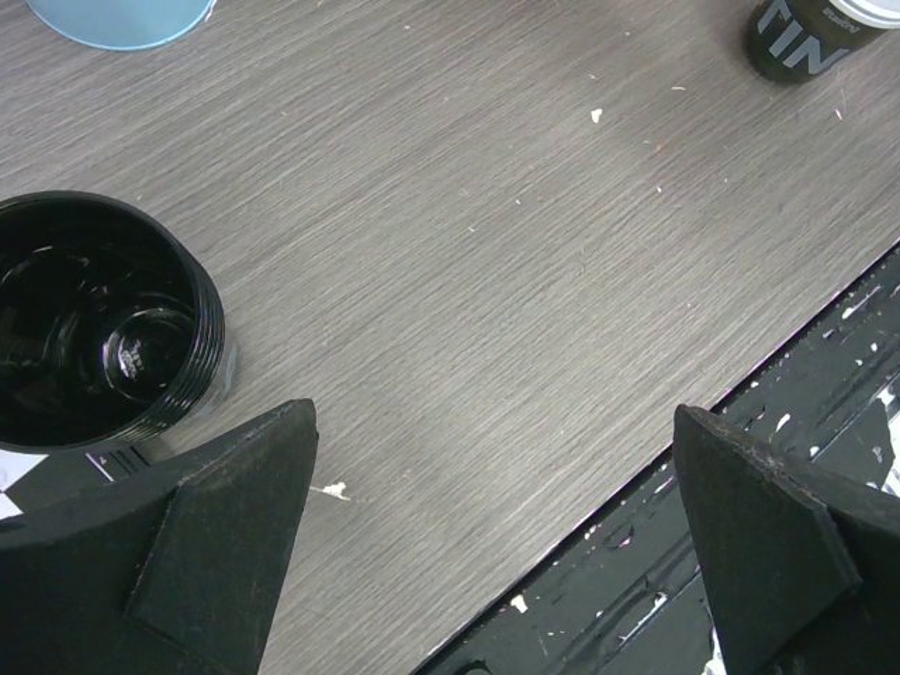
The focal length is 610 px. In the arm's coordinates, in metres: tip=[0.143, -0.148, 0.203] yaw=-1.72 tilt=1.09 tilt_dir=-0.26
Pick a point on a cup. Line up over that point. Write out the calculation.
Cup: pixel (71, 352)
Going straight down, the gripper lands at: (430, 444)
Offset right in the picture ≈ -0.160 m
Offset up in the picture ≈ 0.037 m
Picture right, in the arm's axes = (cos(yaw), sin(yaw)) = (cos(-1.72), sin(-1.72)) = (-0.149, -0.989)
Picture up, in the arm's axes = (-sin(yaw), cos(yaw)) = (0.989, -0.149)
Move = offset right × picture right + offset up × picture up = -0.160 × (-0.149, -0.989) + 0.037 × (0.989, -0.149) = (0.060, 0.153) m
Target = tip + move = (0.143, -0.148) + (0.060, 0.153) = (0.203, 0.005) m
Distance to move = √(0.060² + 0.153²) = 0.164 m
Lined up to begin with (within 0.02 m)? 0.164 ≥ 0.02, so no
